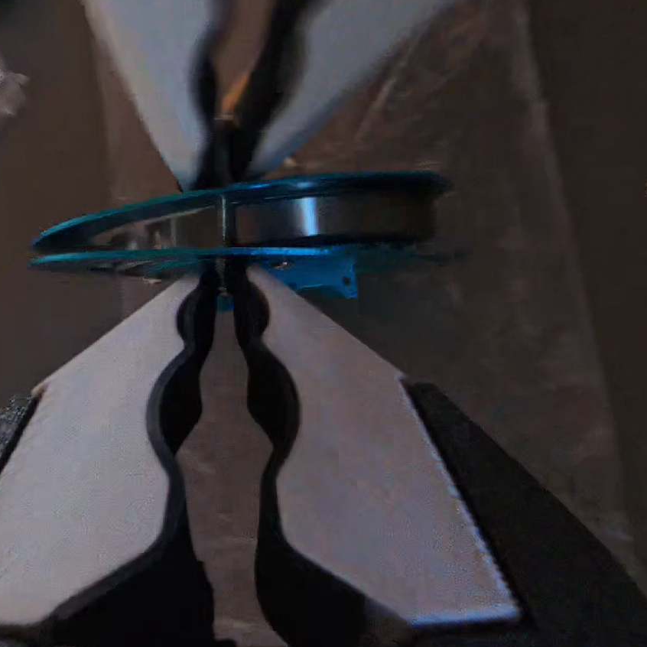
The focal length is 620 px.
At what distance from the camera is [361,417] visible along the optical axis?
9.1cm

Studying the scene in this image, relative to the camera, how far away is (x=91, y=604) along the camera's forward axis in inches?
2.42

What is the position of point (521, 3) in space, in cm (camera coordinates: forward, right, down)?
(22.7, 6.6, -11.1)

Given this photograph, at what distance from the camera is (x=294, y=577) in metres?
0.07

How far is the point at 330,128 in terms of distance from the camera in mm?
241

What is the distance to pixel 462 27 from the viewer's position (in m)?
0.23

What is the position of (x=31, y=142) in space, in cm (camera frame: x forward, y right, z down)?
(27.6, -14.0, -8.6)

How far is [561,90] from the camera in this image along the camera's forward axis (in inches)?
8.76

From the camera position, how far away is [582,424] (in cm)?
21.5

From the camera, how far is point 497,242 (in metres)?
0.22

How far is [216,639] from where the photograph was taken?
0.791ft
